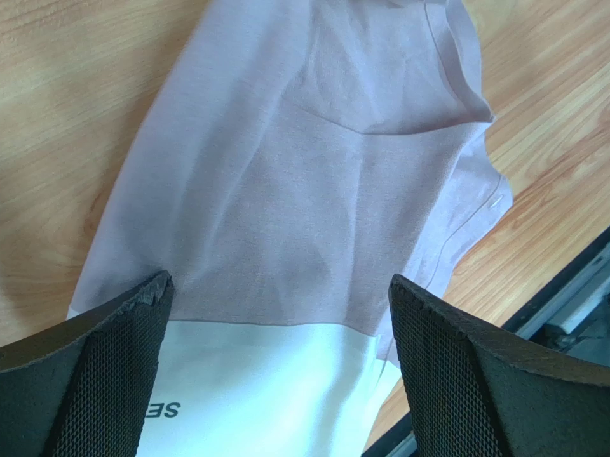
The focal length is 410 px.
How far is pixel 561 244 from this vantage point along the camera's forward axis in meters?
0.272

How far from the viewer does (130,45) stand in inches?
5.29

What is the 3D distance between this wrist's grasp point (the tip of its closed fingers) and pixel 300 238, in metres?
0.032

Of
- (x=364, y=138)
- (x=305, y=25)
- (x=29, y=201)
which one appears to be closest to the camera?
(x=29, y=201)

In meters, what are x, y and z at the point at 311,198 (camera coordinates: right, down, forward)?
(0.003, -0.012, 0.175)

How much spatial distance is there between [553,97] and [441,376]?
8.35 inches

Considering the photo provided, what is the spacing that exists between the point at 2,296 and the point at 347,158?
5.44 inches

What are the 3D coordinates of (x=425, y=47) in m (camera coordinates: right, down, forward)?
(0.054, -0.082, 0.190)

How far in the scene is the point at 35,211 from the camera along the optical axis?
127 millimetres

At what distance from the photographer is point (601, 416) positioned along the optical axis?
0.054 meters

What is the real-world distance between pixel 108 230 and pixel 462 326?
0.111m

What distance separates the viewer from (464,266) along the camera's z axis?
231 mm

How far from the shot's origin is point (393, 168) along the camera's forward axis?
192 millimetres

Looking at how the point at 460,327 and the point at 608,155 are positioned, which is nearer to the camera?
the point at 460,327

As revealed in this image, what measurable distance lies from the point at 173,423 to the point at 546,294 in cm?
24.2

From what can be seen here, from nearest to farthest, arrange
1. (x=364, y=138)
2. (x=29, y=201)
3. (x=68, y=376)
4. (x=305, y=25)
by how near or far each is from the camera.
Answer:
1. (x=68, y=376)
2. (x=29, y=201)
3. (x=305, y=25)
4. (x=364, y=138)

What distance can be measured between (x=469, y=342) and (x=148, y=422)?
125mm

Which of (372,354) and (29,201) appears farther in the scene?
(372,354)

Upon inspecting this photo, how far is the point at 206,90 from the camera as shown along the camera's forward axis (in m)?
0.145

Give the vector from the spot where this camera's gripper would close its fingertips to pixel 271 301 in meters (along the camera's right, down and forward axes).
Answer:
(-0.005, 0.010, 0.026)

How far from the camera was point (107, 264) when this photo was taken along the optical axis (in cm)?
13.7

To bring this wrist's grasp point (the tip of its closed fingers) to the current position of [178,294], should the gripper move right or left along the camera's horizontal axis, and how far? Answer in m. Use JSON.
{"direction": "left", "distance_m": 0.039}

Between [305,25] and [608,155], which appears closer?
[305,25]

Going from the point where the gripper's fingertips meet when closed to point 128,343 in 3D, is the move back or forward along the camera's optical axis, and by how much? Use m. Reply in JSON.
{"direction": "back", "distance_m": 0.041}

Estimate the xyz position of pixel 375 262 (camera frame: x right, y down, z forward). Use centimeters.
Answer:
(3.3, 1.6, 19.5)

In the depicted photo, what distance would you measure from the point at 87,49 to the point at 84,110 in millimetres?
19

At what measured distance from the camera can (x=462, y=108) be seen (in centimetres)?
20.4
